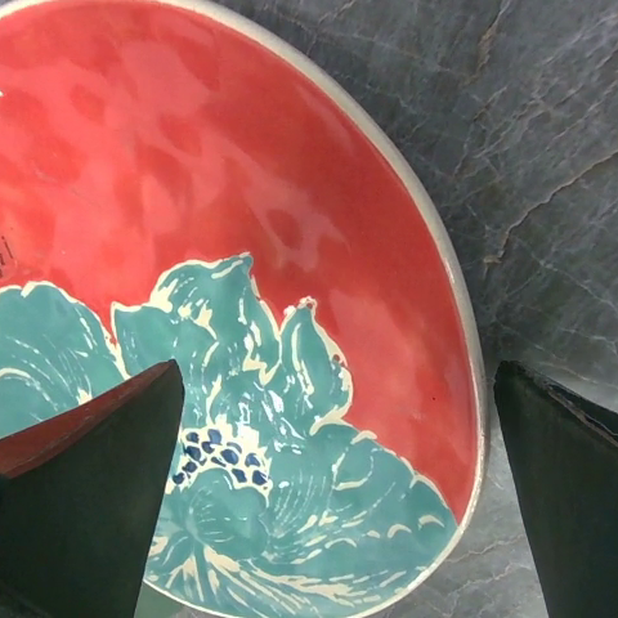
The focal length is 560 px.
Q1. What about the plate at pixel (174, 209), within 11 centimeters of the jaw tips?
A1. yes

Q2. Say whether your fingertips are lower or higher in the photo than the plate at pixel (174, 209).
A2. lower

